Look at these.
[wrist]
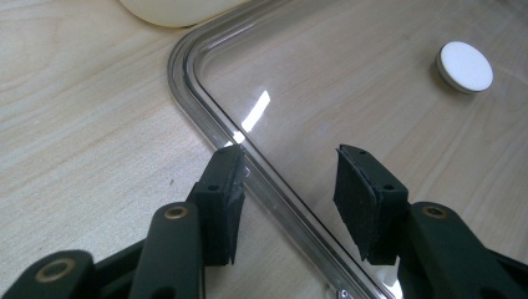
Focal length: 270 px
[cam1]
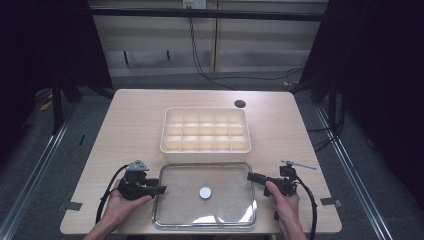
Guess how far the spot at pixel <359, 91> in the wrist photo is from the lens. about 15.1 cm
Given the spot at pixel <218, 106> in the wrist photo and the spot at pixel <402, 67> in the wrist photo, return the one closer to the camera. the spot at pixel <218, 106> in the wrist photo
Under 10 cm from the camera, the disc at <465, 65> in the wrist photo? no
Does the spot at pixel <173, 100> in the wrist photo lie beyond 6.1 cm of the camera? yes
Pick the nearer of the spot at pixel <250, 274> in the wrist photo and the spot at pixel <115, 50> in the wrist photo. the spot at pixel <250, 274> in the wrist photo
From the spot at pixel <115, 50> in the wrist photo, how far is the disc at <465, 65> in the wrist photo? about 20.5 cm
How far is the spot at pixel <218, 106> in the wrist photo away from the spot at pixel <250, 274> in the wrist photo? about 7.3 cm
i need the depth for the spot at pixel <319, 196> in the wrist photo about 12.0 cm
